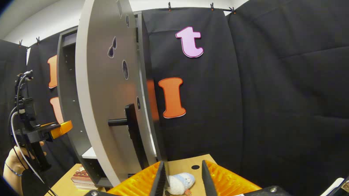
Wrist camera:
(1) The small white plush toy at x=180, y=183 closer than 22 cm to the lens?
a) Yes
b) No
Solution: b
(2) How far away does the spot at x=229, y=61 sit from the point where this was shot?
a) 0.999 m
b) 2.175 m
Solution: a
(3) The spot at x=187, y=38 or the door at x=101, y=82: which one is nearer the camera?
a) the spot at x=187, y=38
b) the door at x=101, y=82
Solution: b
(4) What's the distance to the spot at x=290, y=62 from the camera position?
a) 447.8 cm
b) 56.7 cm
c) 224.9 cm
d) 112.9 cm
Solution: b
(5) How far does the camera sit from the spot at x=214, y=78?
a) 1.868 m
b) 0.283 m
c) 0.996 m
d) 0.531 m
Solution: c
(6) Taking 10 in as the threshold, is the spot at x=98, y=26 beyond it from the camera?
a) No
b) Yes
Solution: a
